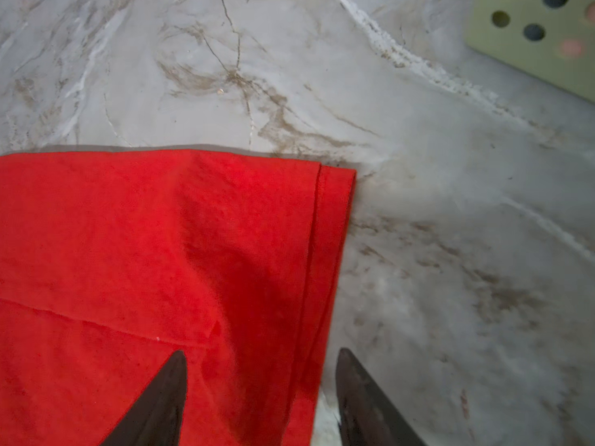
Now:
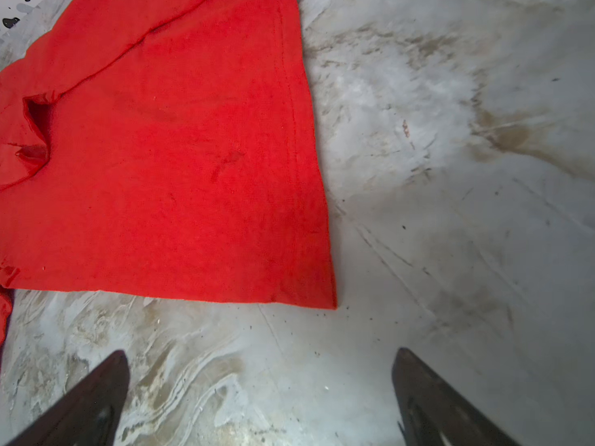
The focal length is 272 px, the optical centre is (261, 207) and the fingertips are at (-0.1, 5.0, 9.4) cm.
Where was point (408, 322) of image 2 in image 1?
out of view
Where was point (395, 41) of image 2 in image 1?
[461, 264]
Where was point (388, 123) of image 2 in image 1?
[441, 383]
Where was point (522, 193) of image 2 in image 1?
out of view
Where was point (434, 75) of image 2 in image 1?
[509, 342]
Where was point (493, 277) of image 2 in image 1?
out of view
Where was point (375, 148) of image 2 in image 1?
[420, 412]
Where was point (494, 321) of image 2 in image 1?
out of view
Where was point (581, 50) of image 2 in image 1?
out of view
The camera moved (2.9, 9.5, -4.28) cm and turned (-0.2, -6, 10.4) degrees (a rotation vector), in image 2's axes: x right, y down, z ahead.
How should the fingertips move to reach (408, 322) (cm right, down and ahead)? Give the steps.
Same point in image 1: out of view, so can't triangulate
Depth by eye ~ 12.3 cm
Right of the camera ~ 6.7 cm
Down from the camera ~ 4.9 cm
Offset = (right, down, depth) - fingertips = (6.7, 4.9, 12.3) - (-0.1, 5.0, 9.4) = (6.8, -0.1, 2.9) cm
Between the fingers? no
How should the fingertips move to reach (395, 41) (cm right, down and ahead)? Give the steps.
Same point in image 1: (461, 264)
Lens distortion: small
Corrected for the turn = (461, 264) rotated by (0.2, 6, -10.4) degrees = (516, 225)
Disparity in y = 225 - 41 = 184 px
Pixels from centre = 225 - 207 = 18 px
Depth = (focal length * move down - pixels from centre * move ahead) / disparity = (272 * 9.5 - 18 * (-4.28)) / 184 = (2584 - (-77.04)) / 184 = 2661.04 / 184 = 14.5 cm
Right of the camera ~ 7.2 cm
Down from the camera ~ -8.4 cm
Offset = (right, down, depth) - fingertips = (7.2, -8.4, 14.5) - (-0.1, 5.0, 9.4) = (7.3, -13.4, 5.1) cm
Between the fingers? no
